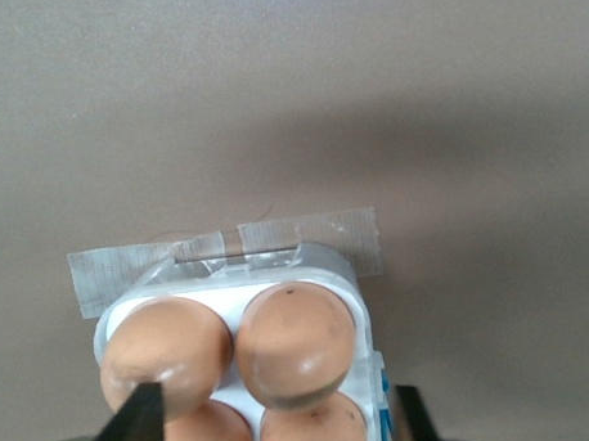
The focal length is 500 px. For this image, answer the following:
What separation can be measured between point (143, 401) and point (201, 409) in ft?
0.162

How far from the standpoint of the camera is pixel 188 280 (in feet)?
0.635

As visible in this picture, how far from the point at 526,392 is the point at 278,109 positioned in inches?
6.71

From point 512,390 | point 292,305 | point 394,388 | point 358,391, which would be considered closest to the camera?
point 394,388

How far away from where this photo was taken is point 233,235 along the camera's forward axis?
0.208 metres

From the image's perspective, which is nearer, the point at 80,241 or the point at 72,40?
the point at 72,40

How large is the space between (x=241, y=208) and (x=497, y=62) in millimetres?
114

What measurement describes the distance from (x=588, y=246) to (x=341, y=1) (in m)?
0.142

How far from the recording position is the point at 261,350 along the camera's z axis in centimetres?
16.3

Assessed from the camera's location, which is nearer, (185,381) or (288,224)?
(185,381)

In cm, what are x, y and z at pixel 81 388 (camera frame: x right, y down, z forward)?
(-9.9, 7.8, 23.3)

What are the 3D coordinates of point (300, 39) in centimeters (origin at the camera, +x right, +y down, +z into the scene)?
(0.2, -6.7, 18.4)

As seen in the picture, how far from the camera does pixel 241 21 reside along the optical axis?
183mm

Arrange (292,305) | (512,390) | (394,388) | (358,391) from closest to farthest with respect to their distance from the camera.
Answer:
1. (394,388)
2. (292,305)
3. (358,391)
4. (512,390)

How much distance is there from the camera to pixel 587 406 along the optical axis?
8.90 inches

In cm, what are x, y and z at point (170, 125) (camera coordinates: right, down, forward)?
(-4.8, -3.7, 19.5)

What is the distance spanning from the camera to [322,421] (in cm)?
18.1

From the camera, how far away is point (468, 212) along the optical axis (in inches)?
7.92

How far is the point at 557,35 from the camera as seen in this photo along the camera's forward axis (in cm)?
18.0

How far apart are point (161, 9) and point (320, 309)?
0.402ft

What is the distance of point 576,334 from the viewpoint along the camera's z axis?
0.215 meters

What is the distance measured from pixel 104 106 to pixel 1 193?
5.8 centimetres

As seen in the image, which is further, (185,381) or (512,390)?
(512,390)
